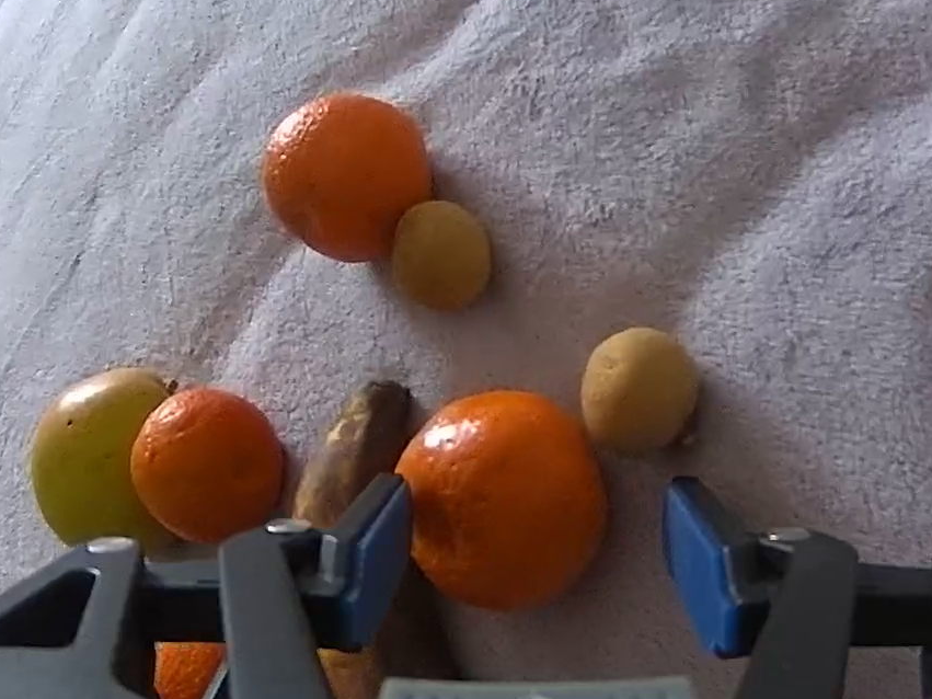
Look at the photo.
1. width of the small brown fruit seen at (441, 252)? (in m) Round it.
roughly 0.03 m
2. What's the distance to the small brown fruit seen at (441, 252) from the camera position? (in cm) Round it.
The depth is 20 cm.
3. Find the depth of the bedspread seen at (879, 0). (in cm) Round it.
17 cm or so.
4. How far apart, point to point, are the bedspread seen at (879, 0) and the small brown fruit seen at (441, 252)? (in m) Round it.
They're about 0.12 m apart.
